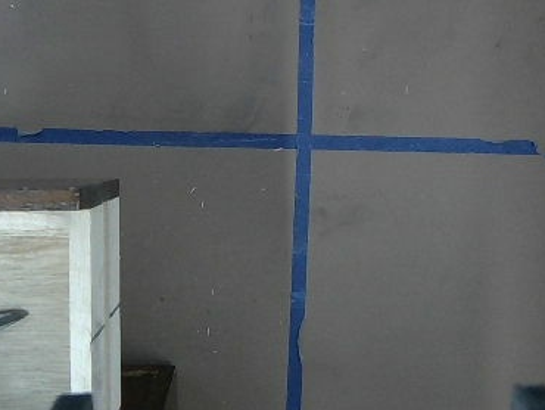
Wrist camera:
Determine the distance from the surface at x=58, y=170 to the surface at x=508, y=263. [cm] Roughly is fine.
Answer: 31
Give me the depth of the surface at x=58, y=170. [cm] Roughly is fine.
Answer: 45
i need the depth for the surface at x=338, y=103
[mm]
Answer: 447
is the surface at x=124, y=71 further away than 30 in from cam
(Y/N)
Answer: N
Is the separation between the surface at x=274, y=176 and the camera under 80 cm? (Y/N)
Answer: Y
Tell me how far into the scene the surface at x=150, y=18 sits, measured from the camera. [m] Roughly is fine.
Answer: 0.43
